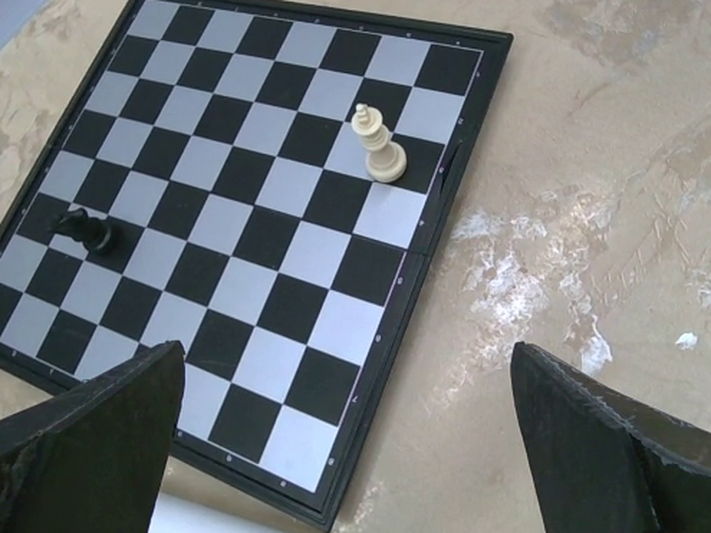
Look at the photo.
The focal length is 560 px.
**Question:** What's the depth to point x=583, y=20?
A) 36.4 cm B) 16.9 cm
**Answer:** A) 36.4 cm

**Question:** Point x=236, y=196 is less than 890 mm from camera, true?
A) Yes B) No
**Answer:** A) Yes

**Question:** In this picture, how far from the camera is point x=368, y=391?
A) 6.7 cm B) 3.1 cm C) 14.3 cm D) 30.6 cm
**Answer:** D) 30.6 cm

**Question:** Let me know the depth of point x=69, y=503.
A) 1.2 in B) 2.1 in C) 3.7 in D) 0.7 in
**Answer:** C) 3.7 in

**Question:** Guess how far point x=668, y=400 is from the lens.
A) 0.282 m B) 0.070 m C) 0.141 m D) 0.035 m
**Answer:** A) 0.282 m

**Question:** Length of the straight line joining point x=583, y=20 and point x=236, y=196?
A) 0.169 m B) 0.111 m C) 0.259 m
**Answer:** C) 0.259 m

